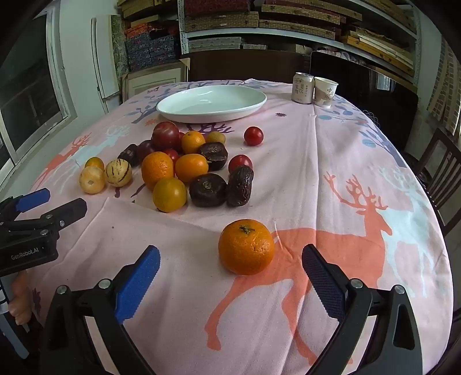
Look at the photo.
To tow the orange at (245, 245) over to the paper cup, which way should the robot drag it, right or left?
Answer: Right.
Sweeping the gripper from the image's left edge toward its right edge, which object does it meet first, the orange at (245, 245) or the paper cup?
Answer: The orange.
